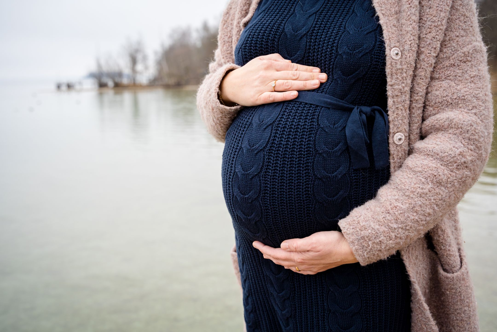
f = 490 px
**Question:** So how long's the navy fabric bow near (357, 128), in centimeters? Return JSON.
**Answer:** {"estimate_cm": 18.0}

